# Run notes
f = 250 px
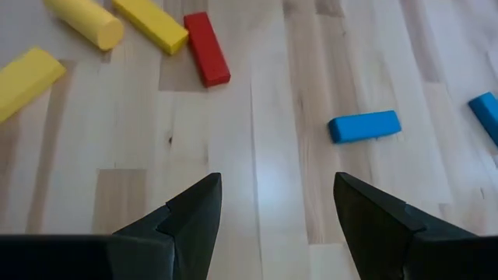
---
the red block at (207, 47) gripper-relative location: Left: 5.5 centimetres, up: 5.5 centimetres and forward: 16.4 centimetres
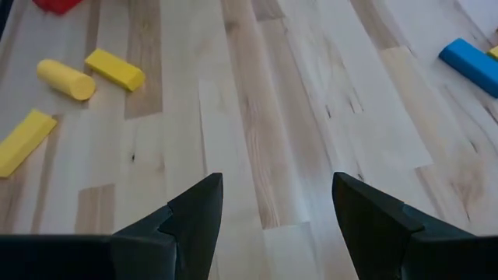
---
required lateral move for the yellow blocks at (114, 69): Left
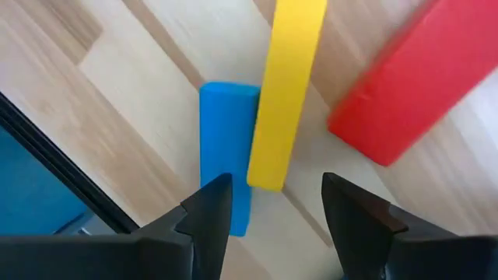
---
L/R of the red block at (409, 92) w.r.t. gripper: Right
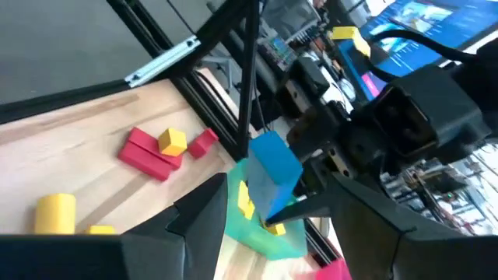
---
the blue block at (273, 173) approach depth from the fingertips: 1.6 centimetres
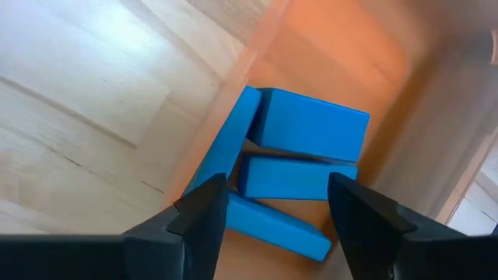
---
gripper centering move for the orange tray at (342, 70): Right: 4.9 centimetres and up: 4.1 centimetres
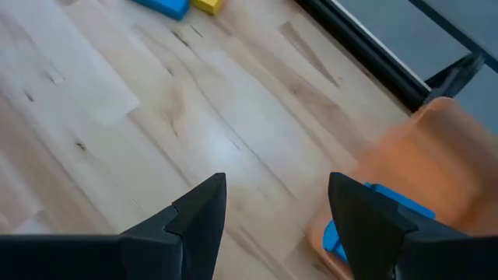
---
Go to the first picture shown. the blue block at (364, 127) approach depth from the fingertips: 15.0 centimetres
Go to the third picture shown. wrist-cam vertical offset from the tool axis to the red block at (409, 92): Up: 4.1 centimetres
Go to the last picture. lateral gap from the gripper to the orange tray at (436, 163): Right: 19.6 centimetres
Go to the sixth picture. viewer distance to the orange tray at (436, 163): 28.3 centimetres
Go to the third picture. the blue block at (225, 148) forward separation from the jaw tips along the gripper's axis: 0.5 centimetres
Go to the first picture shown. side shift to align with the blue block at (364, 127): Right: 10.3 centimetres
